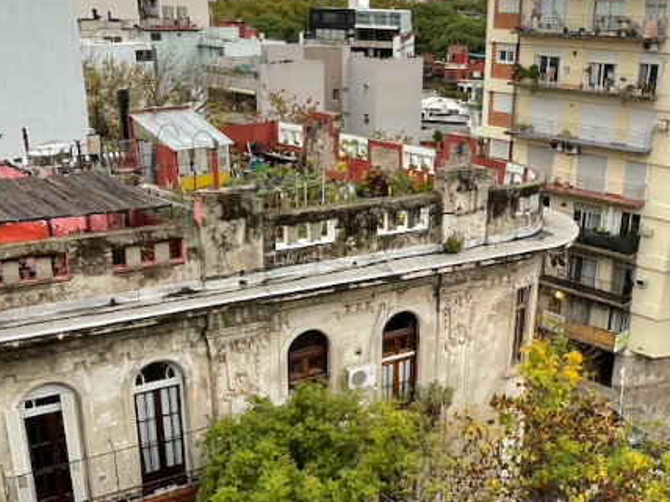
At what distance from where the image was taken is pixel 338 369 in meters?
16.0

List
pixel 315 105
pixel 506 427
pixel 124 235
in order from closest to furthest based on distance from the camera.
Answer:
pixel 124 235 < pixel 506 427 < pixel 315 105

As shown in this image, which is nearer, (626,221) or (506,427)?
(506,427)

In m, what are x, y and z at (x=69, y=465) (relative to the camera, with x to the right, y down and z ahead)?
(-4.70, 3.87, 14.33)

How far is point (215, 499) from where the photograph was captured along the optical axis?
41.8ft

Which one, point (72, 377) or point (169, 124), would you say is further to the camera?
point (169, 124)

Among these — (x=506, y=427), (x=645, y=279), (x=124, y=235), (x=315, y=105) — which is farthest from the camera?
(x=315, y=105)

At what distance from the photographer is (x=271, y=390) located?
1540 cm

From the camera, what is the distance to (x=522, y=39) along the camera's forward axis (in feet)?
113

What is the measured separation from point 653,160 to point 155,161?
21310 millimetres

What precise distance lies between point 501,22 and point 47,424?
29.4 m

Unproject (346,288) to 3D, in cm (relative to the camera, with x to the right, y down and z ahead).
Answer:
(31, 74, 1521)

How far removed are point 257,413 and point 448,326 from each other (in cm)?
501

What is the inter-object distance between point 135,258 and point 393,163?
28.2ft

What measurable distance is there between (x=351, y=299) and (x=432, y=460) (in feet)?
12.0

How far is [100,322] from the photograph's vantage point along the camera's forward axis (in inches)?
518

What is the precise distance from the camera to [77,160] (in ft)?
66.9

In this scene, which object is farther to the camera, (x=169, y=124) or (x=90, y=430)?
(x=169, y=124)

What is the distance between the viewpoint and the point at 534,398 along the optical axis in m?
17.0

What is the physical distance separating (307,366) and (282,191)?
12.8 ft

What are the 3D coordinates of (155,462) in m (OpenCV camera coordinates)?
(-3.36, 4.06, 15.07)

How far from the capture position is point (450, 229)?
16.2 metres

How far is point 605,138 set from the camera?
32140 millimetres
